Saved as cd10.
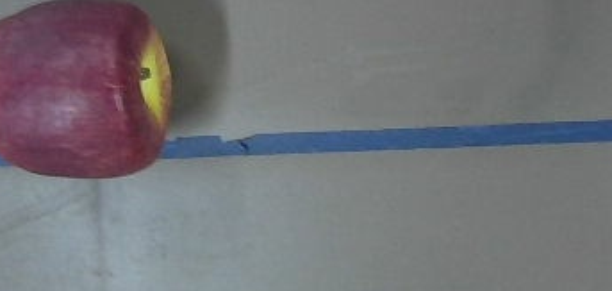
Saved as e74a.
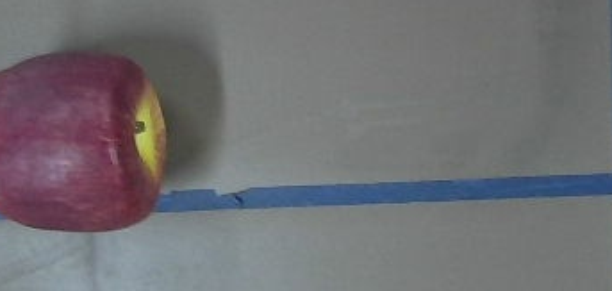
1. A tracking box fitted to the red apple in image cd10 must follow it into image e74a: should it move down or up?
down
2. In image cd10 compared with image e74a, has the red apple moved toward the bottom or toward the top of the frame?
toward the top
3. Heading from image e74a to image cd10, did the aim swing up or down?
down
